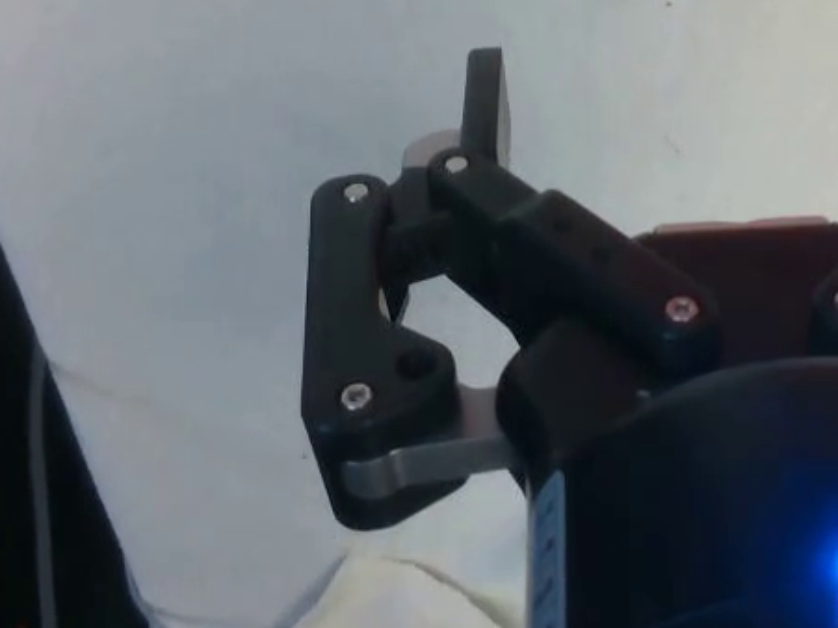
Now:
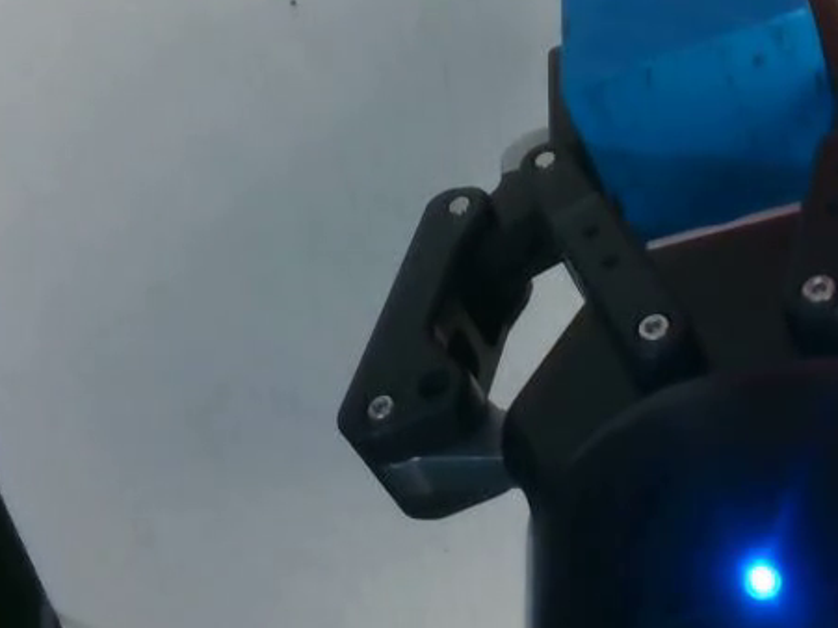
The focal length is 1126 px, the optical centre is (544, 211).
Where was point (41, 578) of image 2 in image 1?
[31, 300]
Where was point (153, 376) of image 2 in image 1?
[151, 79]
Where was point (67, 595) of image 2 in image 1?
[58, 320]
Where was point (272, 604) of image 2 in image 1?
[267, 345]
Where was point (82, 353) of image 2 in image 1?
[77, 47]
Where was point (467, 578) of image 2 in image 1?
[466, 331]
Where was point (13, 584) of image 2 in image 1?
[2, 304]
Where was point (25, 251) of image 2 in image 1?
out of view
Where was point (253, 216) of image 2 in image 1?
out of view
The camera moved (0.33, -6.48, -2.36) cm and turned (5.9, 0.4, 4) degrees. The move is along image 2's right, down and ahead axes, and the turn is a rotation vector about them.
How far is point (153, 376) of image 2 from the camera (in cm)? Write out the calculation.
Same point in image 1: (151, 79)
Lens distortion: small
Without the rotation = (151, 79) rotated by (-5.9, -0.4, -4) degrees = (140, 223)
Parallax in y = 223 - 376 = -153 px
Pixels from centre = 223 - 211 = 12 px
Depth = (focal length * move down - pixels from centre * move ahead) / parallax = (1126 * (-6.48) - 12 * (-2.36)) / (-153) = (-7296.48 - (-28.32)) / (-153) = -7268.16 / (-153) = 47.5 cm
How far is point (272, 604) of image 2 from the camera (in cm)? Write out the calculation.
Same point in image 1: (267, 345)
Lens distortion: small
Without the rotation = (267, 345) rotated by (-5.9, -0.4, -4) degrees = (268, 485)
Parallax in y = 485 - 604 = -119 px
Pixels from centre = 485 - 211 = 274 px
Depth = (focal length * move down - pixels from centre * move ahead) / parallax = (1126 * (-6.48) - 274 * (-2.36)) / (-119) = (-7296.48 - (-646.64)) / (-119) = -6649.84 / (-119) = 55.9 cm
